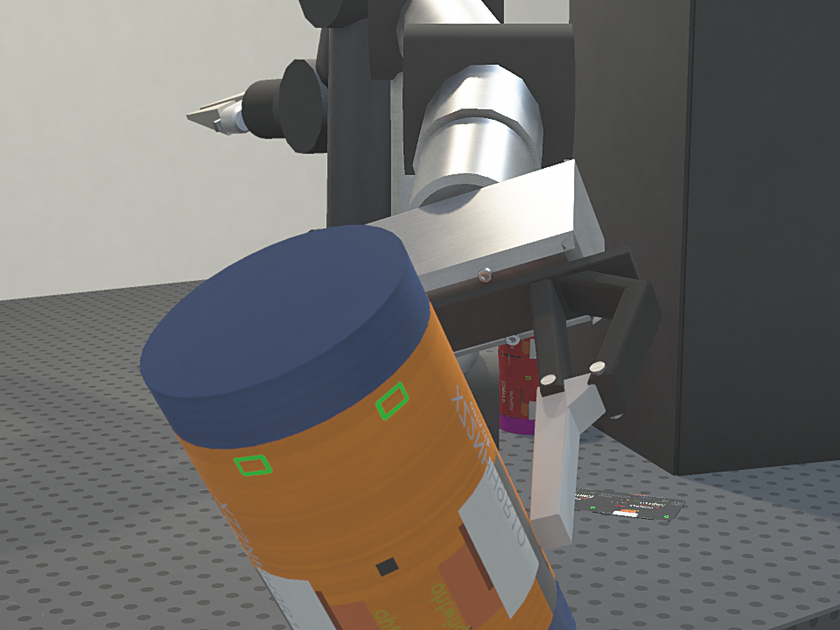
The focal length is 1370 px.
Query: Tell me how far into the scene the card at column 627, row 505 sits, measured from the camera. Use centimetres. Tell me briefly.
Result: Looks like 107.8 centimetres.
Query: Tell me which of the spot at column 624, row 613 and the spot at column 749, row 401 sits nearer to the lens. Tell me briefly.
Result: The spot at column 624, row 613 is closer.
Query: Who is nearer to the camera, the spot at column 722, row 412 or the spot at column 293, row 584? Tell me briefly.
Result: the spot at column 293, row 584
